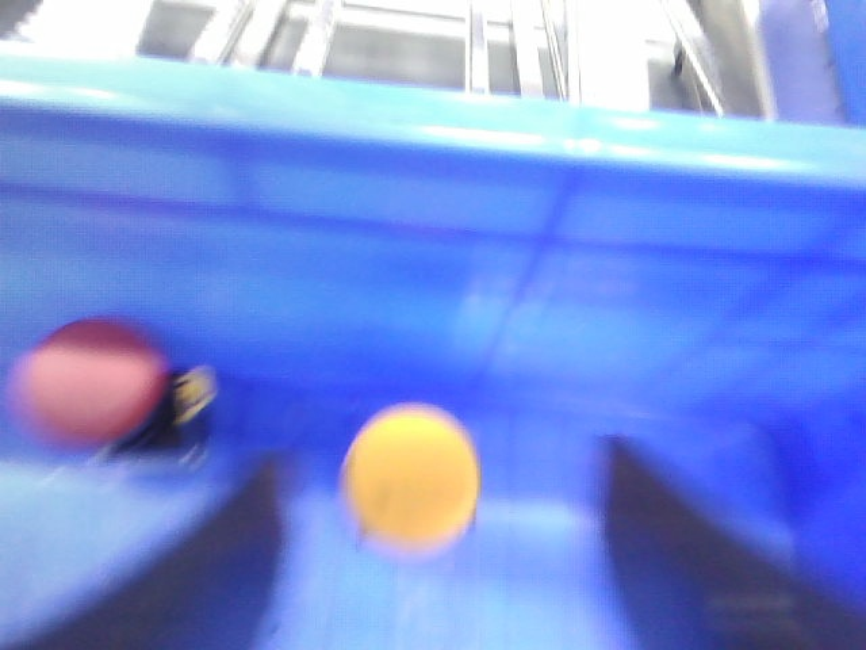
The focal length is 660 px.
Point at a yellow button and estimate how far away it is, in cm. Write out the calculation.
Pixel: (409, 477)
Edge pixels: (411, 404), (411, 551)
Size in the image = 551 - 404 = 147 px
Physical size ~ 4.0 cm
Depth = focal length * physical size / size in the image = 660 * 4.0 / 147 = 18.0 cm
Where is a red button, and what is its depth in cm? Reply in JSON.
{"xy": [88, 383], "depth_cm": 18.7}
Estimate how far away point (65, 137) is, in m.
0.132
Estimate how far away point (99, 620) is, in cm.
6.8
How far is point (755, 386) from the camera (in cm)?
23.7
